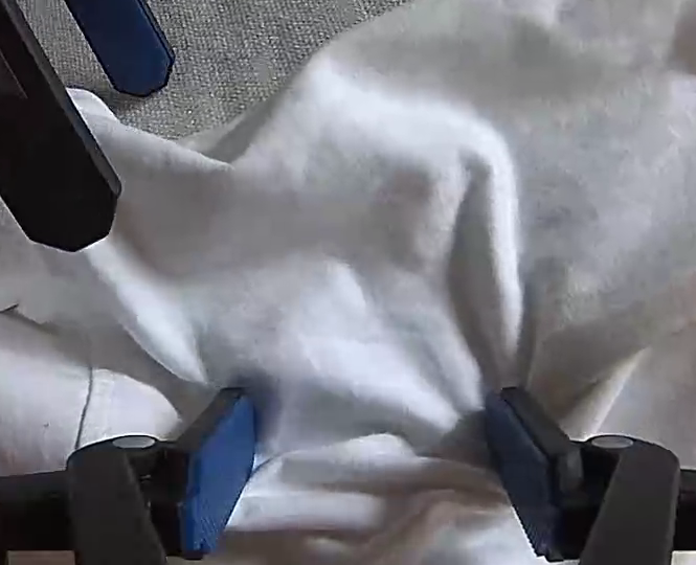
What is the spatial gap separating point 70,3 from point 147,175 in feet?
0.24

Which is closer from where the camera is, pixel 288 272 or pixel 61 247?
pixel 61 247

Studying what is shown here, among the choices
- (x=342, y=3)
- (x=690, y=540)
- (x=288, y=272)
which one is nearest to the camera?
(x=690, y=540)

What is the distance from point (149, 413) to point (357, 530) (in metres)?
0.05

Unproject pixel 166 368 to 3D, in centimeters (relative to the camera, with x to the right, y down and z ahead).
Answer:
(-3.8, 1.8, 16.1)

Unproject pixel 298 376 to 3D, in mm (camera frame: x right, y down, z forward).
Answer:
(-10, 18, 151)

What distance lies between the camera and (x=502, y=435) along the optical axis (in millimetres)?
133

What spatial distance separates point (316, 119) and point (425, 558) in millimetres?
92

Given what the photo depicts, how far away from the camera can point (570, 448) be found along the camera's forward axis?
0.357ft

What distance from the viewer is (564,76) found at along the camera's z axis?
181 mm

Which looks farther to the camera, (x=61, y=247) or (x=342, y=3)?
(x=342, y=3)

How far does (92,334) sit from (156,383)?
17 mm

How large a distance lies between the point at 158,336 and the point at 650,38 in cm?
13.8

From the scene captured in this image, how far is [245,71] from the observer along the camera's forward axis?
0.20 metres

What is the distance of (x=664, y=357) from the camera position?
0.537ft

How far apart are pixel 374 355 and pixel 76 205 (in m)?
0.06

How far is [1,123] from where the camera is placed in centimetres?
12.4

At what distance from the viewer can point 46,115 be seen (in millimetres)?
126

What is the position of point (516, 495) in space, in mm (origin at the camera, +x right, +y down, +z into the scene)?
(27, 35, 121)

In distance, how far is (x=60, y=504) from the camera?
0.09 m

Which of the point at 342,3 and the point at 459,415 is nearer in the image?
the point at 459,415

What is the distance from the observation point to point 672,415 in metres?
0.16

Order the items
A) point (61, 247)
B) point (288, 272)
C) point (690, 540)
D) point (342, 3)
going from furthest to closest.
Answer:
1. point (342, 3)
2. point (288, 272)
3. point (61, 247)
4. point (690, 540)
